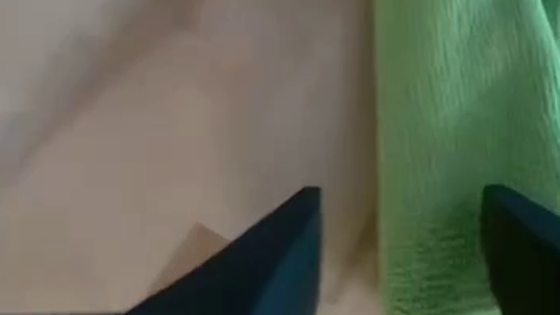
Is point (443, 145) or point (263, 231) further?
point (443, 145)

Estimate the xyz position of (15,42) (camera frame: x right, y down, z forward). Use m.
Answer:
(-0.061, -0.027, 0.128)

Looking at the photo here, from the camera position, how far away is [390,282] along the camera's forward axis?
0.387ft

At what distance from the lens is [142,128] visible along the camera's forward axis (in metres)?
0.132

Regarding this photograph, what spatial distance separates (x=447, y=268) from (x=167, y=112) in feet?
0.253

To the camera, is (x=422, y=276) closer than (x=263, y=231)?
No

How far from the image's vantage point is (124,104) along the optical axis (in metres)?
0.131

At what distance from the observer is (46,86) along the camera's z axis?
129mm

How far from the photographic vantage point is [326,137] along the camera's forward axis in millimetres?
139

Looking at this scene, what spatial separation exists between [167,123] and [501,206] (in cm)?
8.2

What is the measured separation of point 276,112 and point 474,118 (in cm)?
5.1

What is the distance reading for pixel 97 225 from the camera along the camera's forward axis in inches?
5.16

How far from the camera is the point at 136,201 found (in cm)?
13.2

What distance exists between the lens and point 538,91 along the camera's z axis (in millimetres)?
116

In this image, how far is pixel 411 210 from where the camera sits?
11.8 centimetres

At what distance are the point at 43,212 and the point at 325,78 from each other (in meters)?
0.075

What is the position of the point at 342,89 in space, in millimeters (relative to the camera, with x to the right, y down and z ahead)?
(17, -18, 139)

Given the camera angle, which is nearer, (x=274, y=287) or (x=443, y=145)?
(x=274, y=287)

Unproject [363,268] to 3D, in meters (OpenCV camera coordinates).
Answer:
(0.023, 0.030, 0.141)

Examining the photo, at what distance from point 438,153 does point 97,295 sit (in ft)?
0.285

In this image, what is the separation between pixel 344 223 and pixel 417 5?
6.0 centimetres
